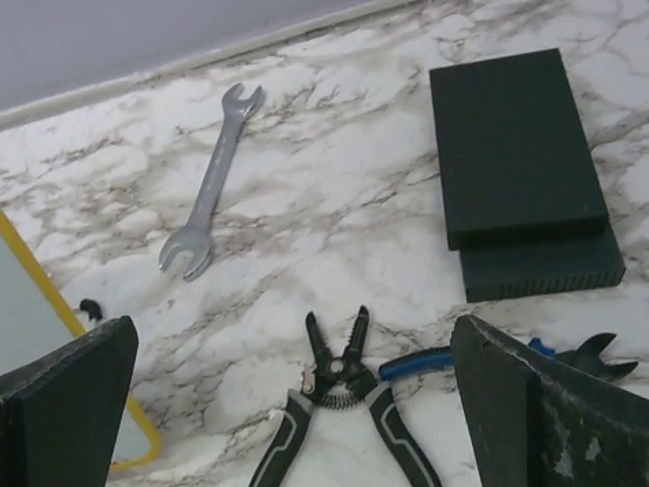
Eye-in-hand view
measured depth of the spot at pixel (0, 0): 22 in
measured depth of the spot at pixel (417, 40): 21 in
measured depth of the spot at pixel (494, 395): 4 in
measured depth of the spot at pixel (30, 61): 24 in
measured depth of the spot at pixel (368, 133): 19 in
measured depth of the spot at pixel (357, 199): 18 in
